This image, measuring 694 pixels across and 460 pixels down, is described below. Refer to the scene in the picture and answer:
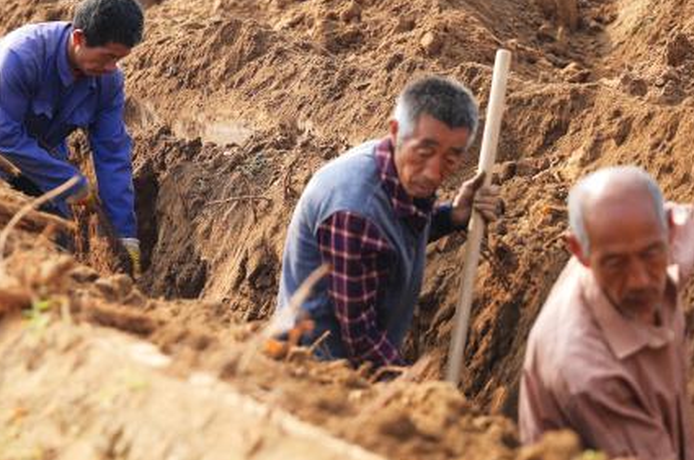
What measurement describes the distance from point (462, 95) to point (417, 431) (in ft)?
4.36

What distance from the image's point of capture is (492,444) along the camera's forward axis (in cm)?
427

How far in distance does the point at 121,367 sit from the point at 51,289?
622 mm

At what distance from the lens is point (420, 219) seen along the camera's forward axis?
5509 millimetres

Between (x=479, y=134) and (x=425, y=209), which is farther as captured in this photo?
(x=479, y=134)

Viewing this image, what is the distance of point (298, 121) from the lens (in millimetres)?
8350

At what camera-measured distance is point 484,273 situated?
6867 millimetres

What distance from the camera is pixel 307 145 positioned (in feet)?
26.7

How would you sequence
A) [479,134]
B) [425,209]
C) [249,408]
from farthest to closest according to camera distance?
[479,134] → [425,209] → [249,408]

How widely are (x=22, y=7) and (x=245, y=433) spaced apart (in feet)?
21.5

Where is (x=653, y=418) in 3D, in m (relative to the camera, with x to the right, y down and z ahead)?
(0.85, 0.53, 4.65)

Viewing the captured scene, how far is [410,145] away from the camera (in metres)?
5.24

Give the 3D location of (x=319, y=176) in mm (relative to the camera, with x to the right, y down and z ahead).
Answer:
(-95, -179, 5512)

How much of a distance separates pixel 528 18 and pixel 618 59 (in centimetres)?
68

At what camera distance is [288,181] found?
7.77 metres

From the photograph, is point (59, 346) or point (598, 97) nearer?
point (59, 346)

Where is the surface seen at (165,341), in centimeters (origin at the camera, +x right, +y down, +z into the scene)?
(-54, 33, 480)

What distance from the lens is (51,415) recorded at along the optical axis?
456 cm

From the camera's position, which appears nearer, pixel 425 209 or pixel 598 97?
pixel 425 209

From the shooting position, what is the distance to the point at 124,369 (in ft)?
14.8

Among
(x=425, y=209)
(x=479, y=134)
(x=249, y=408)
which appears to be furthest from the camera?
(x=479, y=134)

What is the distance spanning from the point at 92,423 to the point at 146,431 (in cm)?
22

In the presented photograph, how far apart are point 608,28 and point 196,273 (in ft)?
11.0
